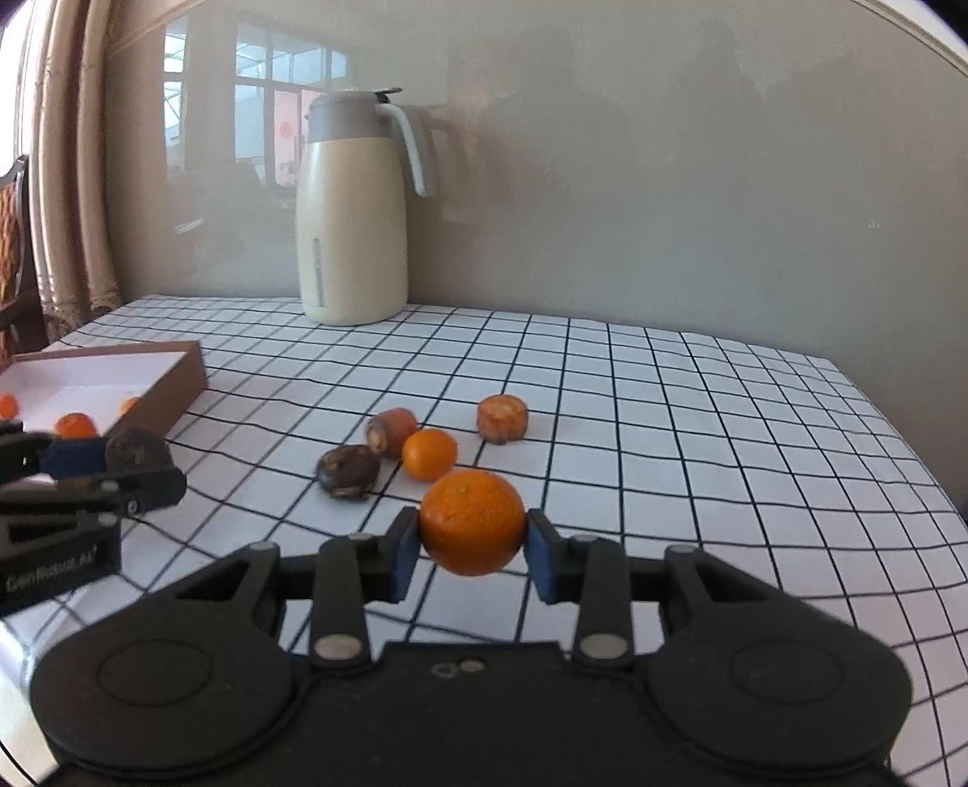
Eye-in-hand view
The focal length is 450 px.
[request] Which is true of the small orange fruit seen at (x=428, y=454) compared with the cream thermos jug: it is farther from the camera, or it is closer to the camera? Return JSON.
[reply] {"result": "closer"}
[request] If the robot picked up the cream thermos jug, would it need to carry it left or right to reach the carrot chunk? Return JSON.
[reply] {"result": "right"}
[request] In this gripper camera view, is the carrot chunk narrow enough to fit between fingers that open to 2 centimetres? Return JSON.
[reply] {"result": false}
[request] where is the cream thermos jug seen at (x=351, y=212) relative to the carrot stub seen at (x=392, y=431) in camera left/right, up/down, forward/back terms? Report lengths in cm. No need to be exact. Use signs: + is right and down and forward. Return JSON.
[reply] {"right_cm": -8, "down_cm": -23, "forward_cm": 16}
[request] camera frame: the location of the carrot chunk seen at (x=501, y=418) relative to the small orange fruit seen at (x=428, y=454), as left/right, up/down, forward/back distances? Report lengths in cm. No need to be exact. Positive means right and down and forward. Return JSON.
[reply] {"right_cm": 4, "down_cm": -2, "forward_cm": 4}
